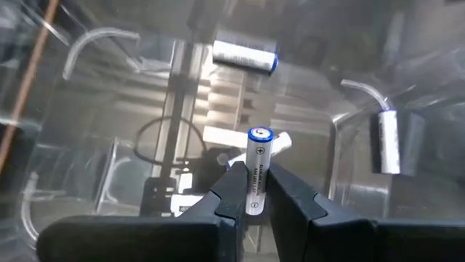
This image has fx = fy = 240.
[request] Report the longest visible dimension of the white Kirkland battery at pixel x=388, y=116. Answer in a sentence.
[reply] The estimate for the length of the white Kirkland battery at pixel x=388, y=116 is 4.5 centimetres.
